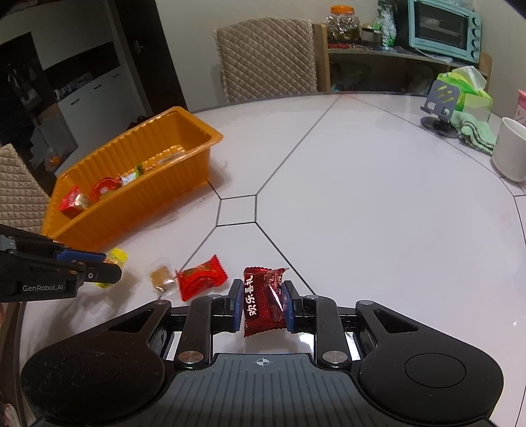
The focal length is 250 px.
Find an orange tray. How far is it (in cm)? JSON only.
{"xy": [150, 141], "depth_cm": 40.2}
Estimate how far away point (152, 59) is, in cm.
224.1
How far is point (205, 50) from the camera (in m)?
1.05
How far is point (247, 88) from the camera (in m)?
1.01
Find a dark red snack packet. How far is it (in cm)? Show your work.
Location: (194, 280)
Endpoints: (194, 267), (205, 289)
Size in the image = √((205 - 194)² + (289 - 267)²) = 25 px
Actual size ≈ 2.2 cm
Depth = focal length · actual size / size in the image = 250 · 2.2 / 25 = 22.0 cm
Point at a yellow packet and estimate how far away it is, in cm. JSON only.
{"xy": [117, 257], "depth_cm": 21.3}
